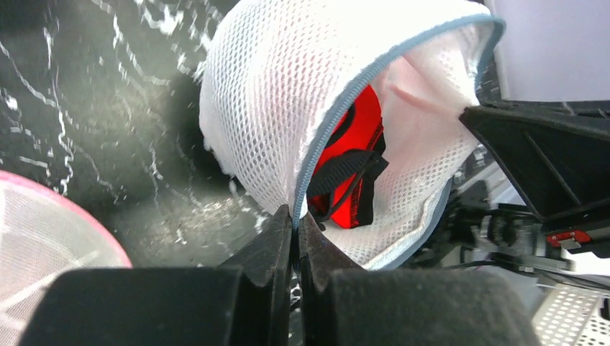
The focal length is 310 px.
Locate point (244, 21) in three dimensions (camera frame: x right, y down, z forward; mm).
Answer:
(-28, -77, 155)

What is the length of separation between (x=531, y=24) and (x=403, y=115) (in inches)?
19.89

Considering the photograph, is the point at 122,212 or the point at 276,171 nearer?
the point at 276,171

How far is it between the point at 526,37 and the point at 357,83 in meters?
0.622

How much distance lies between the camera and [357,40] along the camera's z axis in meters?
0.118

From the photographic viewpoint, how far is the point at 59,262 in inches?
7.17

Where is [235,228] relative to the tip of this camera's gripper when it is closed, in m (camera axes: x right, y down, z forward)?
(-0.063, 0.036, 0.170)

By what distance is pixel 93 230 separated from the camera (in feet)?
0.703

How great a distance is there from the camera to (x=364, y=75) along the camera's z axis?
110 mm

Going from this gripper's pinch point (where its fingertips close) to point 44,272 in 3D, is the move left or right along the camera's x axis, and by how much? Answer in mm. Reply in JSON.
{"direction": "left", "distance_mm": 142}

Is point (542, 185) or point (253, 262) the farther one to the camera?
point (542, 185)

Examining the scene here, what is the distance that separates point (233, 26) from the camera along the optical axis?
159 millimetres

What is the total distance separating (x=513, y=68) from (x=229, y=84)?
2.085 ft

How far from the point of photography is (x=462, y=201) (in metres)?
0.498

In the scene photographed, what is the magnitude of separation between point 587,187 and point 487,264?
31.8 centimetres

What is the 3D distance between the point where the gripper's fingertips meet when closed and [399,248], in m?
0.090

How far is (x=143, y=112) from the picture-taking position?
27.1 cm

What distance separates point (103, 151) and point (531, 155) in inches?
12.20

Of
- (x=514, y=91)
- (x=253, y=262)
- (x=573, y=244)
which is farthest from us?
(x=514, y=91)

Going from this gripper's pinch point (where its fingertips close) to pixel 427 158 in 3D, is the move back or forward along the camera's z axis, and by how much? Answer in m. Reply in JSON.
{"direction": "forward", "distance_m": 0.067}

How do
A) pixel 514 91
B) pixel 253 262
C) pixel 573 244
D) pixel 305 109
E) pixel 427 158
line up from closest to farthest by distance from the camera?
pixel 253 262
pixel 305 109
pixel 573 244
pixel 427 158
pixel 514 91

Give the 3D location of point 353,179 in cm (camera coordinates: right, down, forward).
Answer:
(3.4, 0.2, 19.6)

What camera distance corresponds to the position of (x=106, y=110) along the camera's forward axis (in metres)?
0.257

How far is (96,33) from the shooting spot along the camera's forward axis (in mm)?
251

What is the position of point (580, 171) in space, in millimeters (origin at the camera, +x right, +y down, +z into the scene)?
(152, -3, 166)

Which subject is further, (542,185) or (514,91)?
(514,91)

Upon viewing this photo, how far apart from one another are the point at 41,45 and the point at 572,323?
918 millimetres
